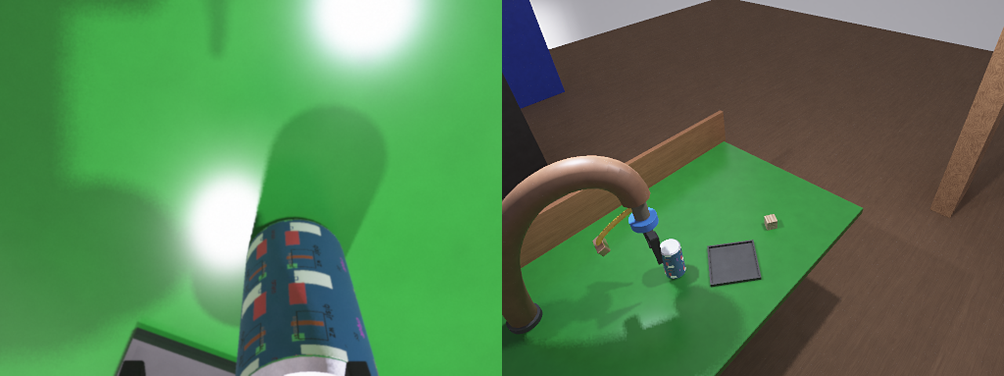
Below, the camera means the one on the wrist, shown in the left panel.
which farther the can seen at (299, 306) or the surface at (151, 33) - The surface at (151, 33)
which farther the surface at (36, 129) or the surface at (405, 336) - The surface at (405, 336)
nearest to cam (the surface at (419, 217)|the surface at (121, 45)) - The surface at (121, 45)
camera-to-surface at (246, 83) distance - 0.240 m
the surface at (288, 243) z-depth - 0.244 m
